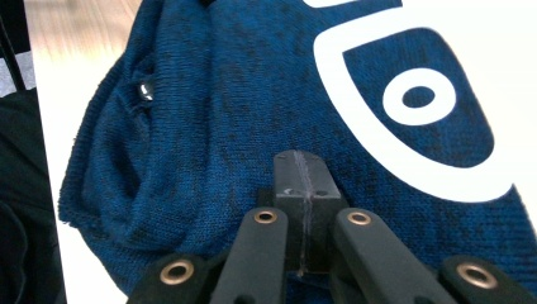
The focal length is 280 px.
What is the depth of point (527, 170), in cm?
13.3
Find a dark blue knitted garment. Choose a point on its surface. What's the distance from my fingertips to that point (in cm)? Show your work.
Where the fingertips would meet: at (289, 167), depth ≈ 11.2 cm
Dark blue knitted garment: at (332, 80), depth ≈ 13.1 cm
Ahead = object depth - fingertip depth = 13.1 - 11.2 = 1.9 cm
Right of the fingertips ≈ 2.2 cm
Down from the fingertips ≈ -4.0 cm
Straight-line distance = sqrt(ahead^2 + right^2 + down^2) = sqrt(1.9^2 + 2.2^2 + (-4.0)^2) = 4.9 cm
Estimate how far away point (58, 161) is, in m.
0.162
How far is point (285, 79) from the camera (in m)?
0.130
